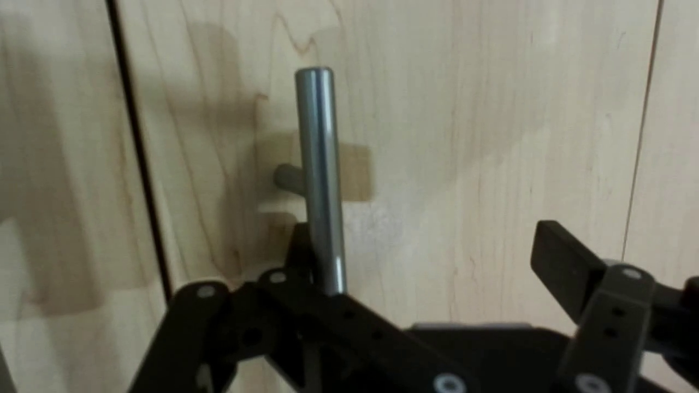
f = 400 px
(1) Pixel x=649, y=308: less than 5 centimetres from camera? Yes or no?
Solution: No
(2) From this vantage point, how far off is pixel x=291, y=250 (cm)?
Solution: 13.3 centimetres
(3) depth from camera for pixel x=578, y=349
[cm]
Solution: 7.8 centimetres
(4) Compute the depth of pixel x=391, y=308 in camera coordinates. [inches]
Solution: 8.3 inches
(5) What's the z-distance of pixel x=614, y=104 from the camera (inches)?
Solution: 11.5 inches
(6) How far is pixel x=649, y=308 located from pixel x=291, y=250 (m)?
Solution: 0.099 metres
